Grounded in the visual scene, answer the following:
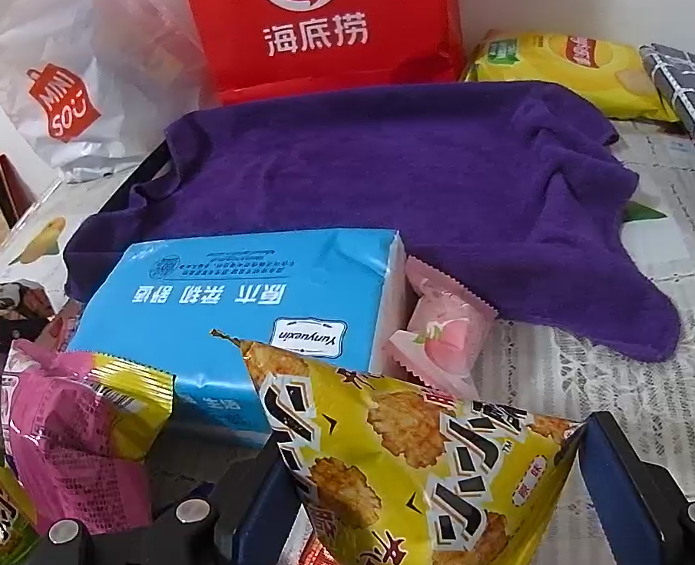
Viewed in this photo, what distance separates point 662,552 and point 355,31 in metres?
0.383

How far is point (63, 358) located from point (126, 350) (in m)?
0.036

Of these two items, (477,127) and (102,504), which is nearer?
(102,504)

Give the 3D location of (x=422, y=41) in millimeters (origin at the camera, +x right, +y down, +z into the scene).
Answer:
(51, -190, 336)

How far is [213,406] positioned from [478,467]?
0.115 m

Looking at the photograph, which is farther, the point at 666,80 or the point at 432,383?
the point at 666,80

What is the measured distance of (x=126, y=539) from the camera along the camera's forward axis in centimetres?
7.2

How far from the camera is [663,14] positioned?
34.9 centimetres

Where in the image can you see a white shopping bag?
(56,66)

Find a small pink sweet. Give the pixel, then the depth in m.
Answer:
[448,335], 0.171 m

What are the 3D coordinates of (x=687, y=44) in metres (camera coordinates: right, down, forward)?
(0.344, -0.263, 0.360)

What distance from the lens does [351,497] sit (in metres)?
0.087

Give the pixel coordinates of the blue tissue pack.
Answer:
[256,312]

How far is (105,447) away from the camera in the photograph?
0.159m

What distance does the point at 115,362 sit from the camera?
6.95 inches

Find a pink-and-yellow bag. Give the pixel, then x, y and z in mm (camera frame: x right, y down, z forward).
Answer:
[71,434], at (-106, 54, 149)

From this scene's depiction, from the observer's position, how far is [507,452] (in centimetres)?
8.8

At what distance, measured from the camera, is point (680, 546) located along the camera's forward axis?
0.054 meters

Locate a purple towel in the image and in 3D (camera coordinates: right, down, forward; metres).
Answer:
(378,181), at (0.021, -0.070, 0.326)

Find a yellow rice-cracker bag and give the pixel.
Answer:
(417, 503)

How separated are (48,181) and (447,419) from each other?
64.6 cm

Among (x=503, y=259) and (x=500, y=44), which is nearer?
(x=503, y=259)

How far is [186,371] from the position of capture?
16.9 centimetres
